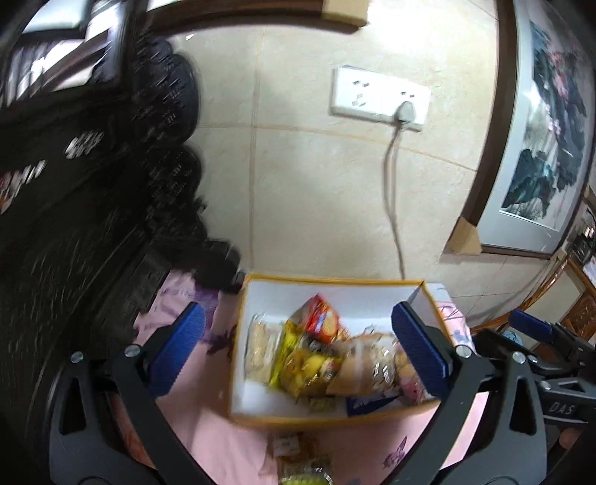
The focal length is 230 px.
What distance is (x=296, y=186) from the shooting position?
426 millimetres

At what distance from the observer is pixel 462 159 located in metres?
0.370

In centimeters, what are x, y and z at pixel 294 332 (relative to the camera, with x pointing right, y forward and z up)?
(-0.6, 38.4, -17.0)

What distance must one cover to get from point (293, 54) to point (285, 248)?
39.3 cm

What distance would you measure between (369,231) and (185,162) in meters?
0.382

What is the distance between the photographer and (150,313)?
15.22 inches

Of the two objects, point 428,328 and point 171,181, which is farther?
point 171,181

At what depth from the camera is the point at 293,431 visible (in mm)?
242

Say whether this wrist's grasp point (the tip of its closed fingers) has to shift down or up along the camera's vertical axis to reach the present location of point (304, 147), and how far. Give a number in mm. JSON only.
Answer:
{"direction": "up", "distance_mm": 193}

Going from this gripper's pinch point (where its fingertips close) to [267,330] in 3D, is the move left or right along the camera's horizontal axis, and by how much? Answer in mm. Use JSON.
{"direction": "left", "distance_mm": 52}

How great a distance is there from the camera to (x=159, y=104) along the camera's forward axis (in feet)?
0.840

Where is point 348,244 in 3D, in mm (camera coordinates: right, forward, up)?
(112, 499, -15)

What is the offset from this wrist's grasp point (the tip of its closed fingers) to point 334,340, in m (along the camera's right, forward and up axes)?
(0.059, 0.208, -0.129)

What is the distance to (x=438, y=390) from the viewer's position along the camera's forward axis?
5.7cm

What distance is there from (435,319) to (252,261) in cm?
41.0

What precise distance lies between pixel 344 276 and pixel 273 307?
219 millimetres

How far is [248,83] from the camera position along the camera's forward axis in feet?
1.037

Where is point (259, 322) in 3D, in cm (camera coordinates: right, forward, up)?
(-6.7, 38.2, -15.0)

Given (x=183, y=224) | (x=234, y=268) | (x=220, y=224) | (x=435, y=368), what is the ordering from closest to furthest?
(x=435, y=368) < (x=183, y=224) < (x=234, y=268) < (x=220, y=224)

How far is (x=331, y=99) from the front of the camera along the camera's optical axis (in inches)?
13.04

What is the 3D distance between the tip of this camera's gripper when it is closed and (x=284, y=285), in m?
0.253

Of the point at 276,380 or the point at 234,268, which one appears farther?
the point at 234,268

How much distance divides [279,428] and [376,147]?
0.469m

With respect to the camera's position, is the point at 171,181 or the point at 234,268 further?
the point at 234,268

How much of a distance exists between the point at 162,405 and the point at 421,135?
0.652 meters

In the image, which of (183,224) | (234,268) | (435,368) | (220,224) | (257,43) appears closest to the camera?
(435,368)

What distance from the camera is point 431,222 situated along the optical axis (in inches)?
18.07
